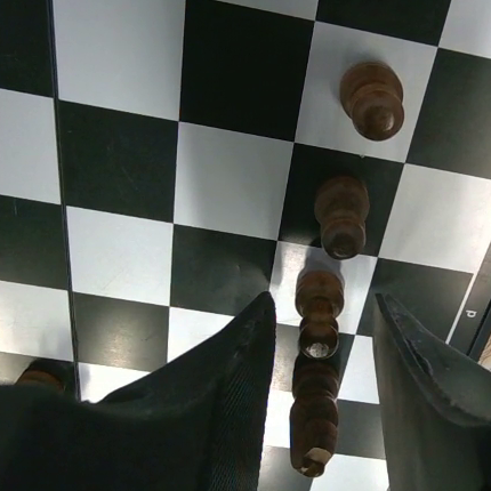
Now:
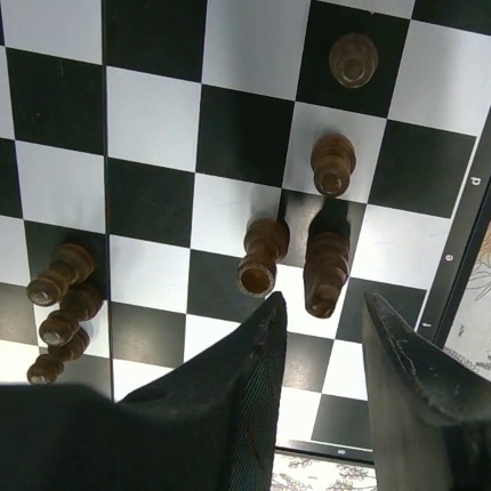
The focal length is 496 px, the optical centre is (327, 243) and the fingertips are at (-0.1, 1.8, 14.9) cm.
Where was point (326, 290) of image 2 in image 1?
[315, 452]
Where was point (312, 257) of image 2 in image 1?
[300, 398]
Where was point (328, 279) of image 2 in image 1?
[317, 437]
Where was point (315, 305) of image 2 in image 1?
[305, 467]
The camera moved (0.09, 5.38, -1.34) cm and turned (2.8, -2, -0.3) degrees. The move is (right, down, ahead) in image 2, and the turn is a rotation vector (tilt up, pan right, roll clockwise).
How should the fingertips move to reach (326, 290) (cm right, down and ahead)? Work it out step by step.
Same point in image 1: (315, 452)
Lens distortion: small
Without the rotation = (315, 452) rotated by (-2.8, 2, 0.3) degrees = (331, 481)
Shift in y = 481 - 290 = 191 px
Pixels from centre = 481 - 243 = 238 px
Depth = (focal length * move down - pixels from centre * move ahead) / shift = (496 * 5.38 - 238 * (-1.34)) / 191 = (2668.48 - (-318.92)) / 191 = 2987.4 / 191 = 15.6 cm
Right of the camera = (x - centre x) * depth / focal length = (326 - 327) * 15.6 / 496 = 0.0 cm
Down from the camera = (y - centre y) * depth / focal length = (290 - 243) * 15.6 / 496 = 1.5 cm
Offset = (right, down, depth) - fingertips = (0.0, 1.5, 15.6) - (-0.1, 1.8, 14.9) = (0.1, -0.3, 0.7) cm
Between the fingers? maybe
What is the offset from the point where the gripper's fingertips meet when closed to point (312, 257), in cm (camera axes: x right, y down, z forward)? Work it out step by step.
Same point in image 1: (300, 398)
Lens distortion: small
Without the rotation = (300, 398) rotated by (-2.8, 2, 0.3) degrees = (316, 425)
Shift in y = 425 - 257 = 168 px
Pixels from centre = 425 - 243 = 182 px
Depth = (focal length * move down - pixels from centre * move ahead) / shift = (496 * 5.38 - 182 * (-1.34)) / 168 = (2668.48 - (-243.88)) / 168 = 2912.36 / 168 = 17.3 cm
Right of the camera = (x - centre x) * depth / focal length = (312 - 327) * 17.3 / 496 = -0.5 cm
Down from the camera = (y - centre y) * depth / focal length = (257 - 243) * 17.3 / 496 = 0.5 cm
Offset = (right, down, depth) - fingertips = (-0.5, 0.5, 17.3) - (-0.1, 1.8, 14.9) = (-0.4, -1.3, 2.4) cm
Between the fingers? no
